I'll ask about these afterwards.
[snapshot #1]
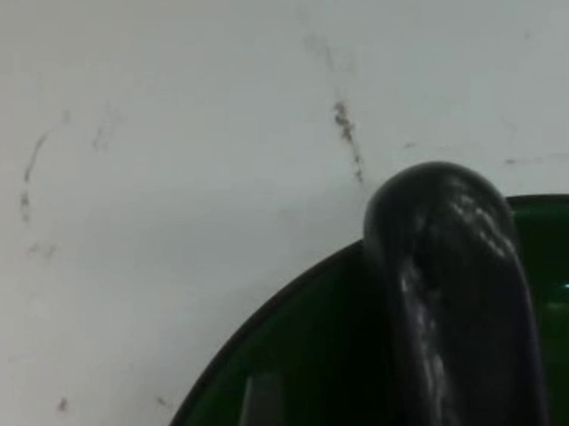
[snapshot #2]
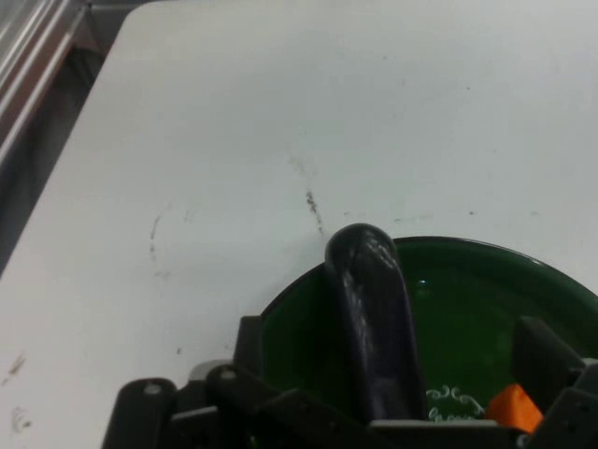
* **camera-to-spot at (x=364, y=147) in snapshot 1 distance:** 0.319 m.
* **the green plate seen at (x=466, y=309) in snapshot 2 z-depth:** 0.331 m.
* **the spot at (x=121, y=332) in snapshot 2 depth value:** 0.355 m.
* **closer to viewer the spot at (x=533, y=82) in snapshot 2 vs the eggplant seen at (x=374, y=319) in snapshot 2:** The eggplant seen at (x=374, y=319) in snapshot 2.
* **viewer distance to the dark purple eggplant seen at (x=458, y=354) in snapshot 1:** 0.213 m.
